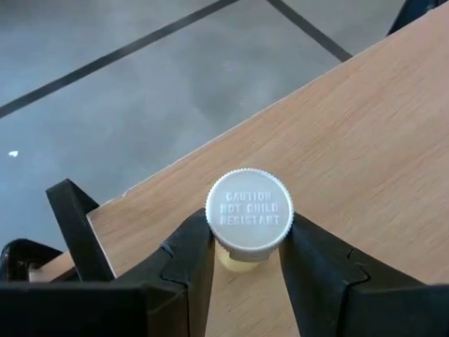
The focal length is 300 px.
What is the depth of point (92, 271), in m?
0.121
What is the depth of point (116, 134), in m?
1.366
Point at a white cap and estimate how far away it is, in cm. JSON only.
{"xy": [249, 211], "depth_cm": 9.3}
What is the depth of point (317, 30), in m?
1.590
